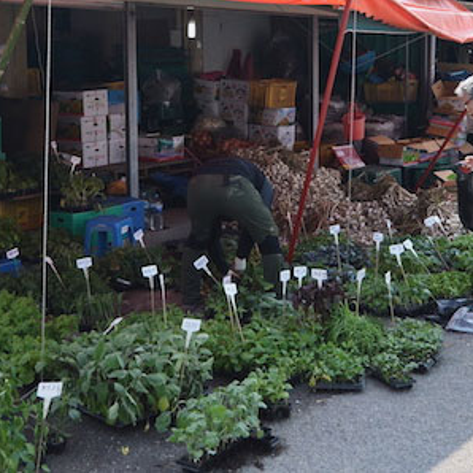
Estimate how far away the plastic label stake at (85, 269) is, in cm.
588.3
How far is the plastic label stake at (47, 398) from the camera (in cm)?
404.3
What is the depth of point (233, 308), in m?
5.725
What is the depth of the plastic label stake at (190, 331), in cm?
466.4
